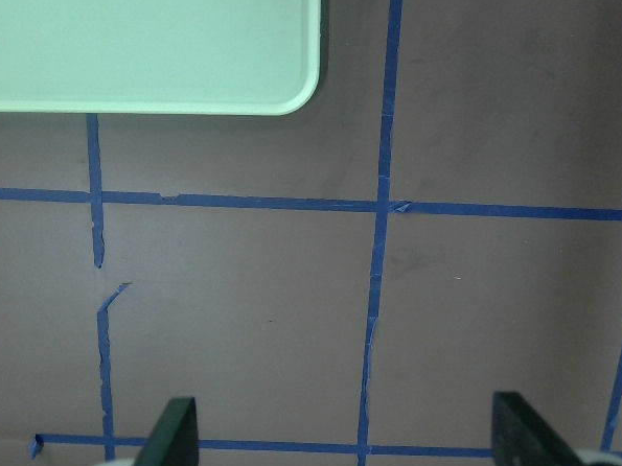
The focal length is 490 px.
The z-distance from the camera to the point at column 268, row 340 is four hundred forty-nine millimetres.
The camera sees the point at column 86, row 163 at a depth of four hundred six millimetres.
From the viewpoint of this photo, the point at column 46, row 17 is three hundred seventy-six millimetres away.
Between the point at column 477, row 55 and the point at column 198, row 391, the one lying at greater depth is the point at column 198, row 391.
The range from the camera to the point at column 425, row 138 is four hundred seven millimetres.
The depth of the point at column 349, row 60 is three hundred ninety millimetres.
